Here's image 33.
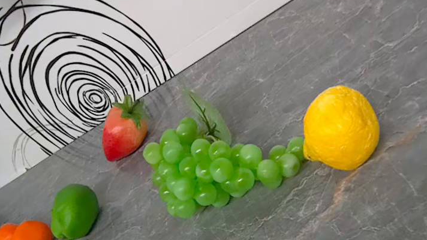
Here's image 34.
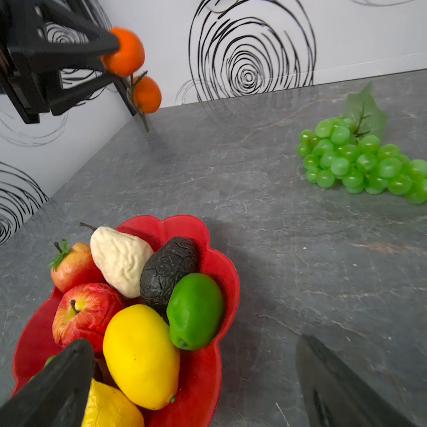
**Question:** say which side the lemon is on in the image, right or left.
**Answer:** left

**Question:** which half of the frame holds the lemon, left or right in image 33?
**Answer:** right

